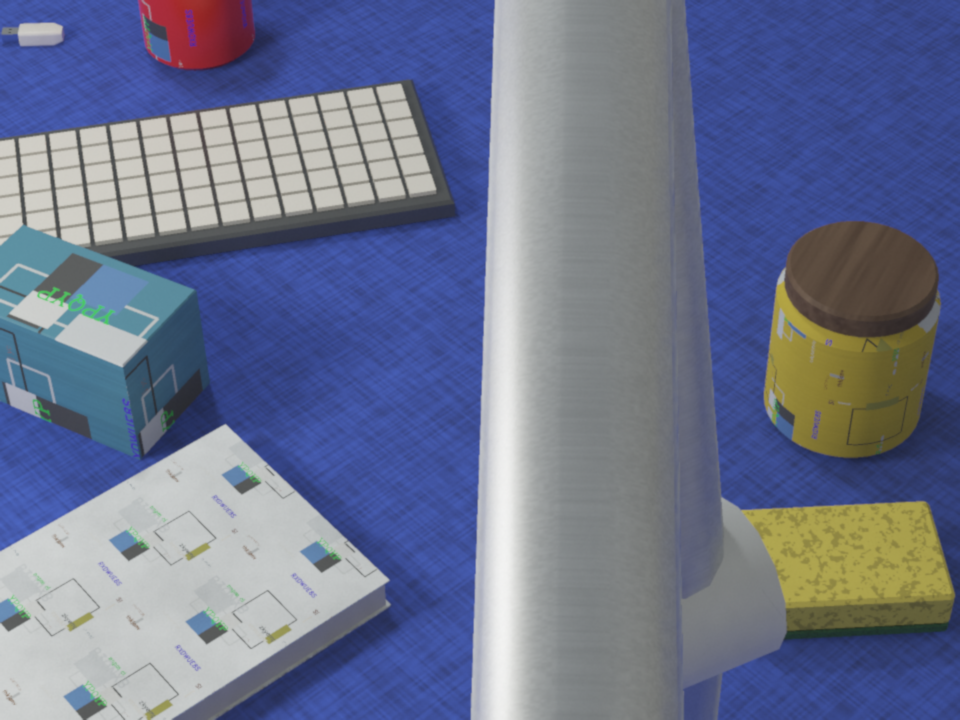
depth to the sponge seen at [858, 568] - 3 feet
foreground pick, the jar seen at [852, 339] vs the surface at [791, 233] - The jar seen at [852, 339]
camera range to the surface at [897, 196] - 4 feet
the box seen at [96, 342] depth - 3 feet
the surface at [343, 176] depth from viewpoint - 4 feet
farthest of the surface at [49, 124] and the surface at [118, 596] - The surface at [49, 124]
the plug seen at [34, 34] z-depth - 5 feet
